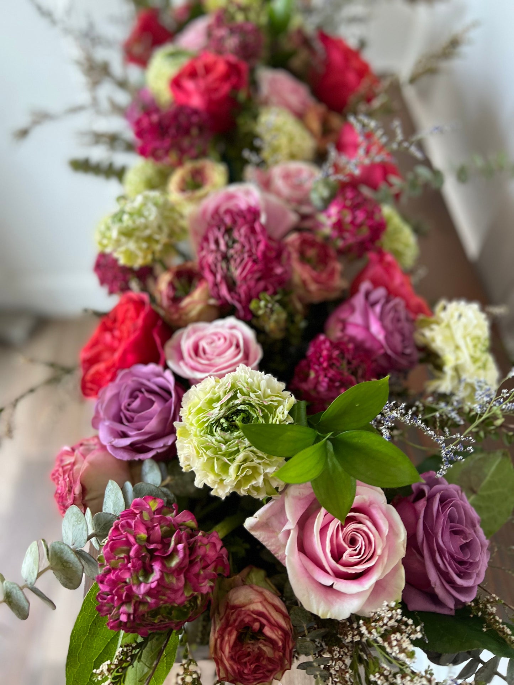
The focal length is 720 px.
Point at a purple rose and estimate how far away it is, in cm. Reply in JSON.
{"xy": [441, 546], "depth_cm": 34.4}
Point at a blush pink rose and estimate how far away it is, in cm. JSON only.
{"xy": [335, 550], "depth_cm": 33.6}
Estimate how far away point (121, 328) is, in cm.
45.6
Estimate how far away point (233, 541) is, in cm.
39.0
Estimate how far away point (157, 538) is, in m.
0.321
